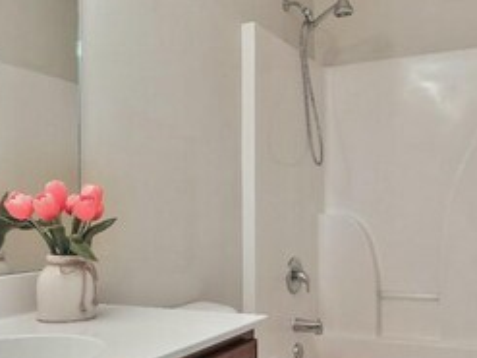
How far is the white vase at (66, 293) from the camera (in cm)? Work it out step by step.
Edge pixels: (66, 255), (66, 322)
True size ≈ 14.9 cm
Size in pixels = 322 - 255 = 67 px
Focal length ≈ 540 px
Depth = focal length · true size / size in pixels = 540 · 14.9 / 67 = 120.1 cm
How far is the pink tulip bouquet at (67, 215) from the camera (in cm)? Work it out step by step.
Edge pixels: (9, 219), (117, 219)
True size ≈ 24.7 cm
Size in pixels = 117 - 9 = 108 px
Depth = focal length · true size / size in pixels = 540 · 24.7 / 108 = 123.5 cm
